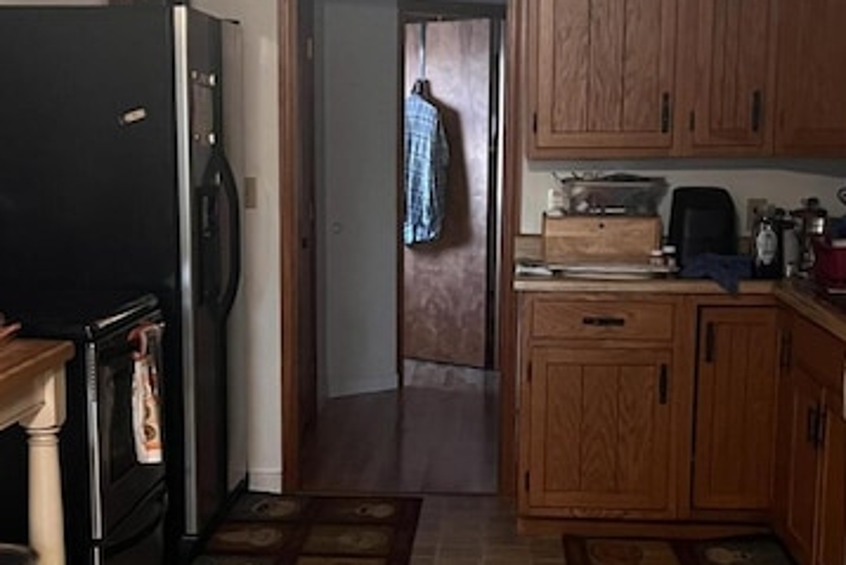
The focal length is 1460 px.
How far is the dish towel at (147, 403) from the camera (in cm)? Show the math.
Opposite edges: (142, 355), (148, 466)
Actual span ≈ 30.1 cm
Apparent span = √((148 - 142)² + (466 - 355)²) = 111 px
Distance = focal length × actual span / apparent span = 1460 × 30.1 / 111 = 395.9 cm
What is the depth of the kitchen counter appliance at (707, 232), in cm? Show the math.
Opposite edges: (683, 186), (683, 269)
Actual span ≈ 29.7 cm
Apparent span = 269 - 186 = 83 px
Distance = focal length × actual span / apparent span = 1460 × 29.7 / 83 = 522.4 cm
